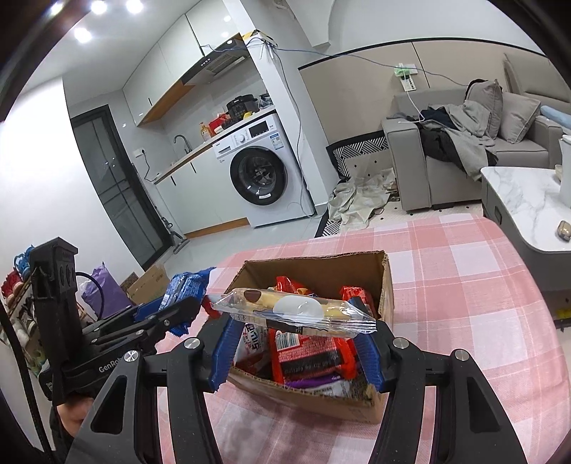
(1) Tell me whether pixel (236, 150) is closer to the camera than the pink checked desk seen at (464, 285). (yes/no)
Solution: No.
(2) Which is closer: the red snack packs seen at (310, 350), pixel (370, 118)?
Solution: The red snack packs seen at (310, 350).
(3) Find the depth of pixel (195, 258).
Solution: Roughly 6.5ft.
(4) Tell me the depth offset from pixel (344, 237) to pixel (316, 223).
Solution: Roughly 3.8ft.
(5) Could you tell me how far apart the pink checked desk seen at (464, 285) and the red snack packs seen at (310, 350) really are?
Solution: Roughly 0.8ft.
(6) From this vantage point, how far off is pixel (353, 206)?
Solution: Roughly 5.1ft.
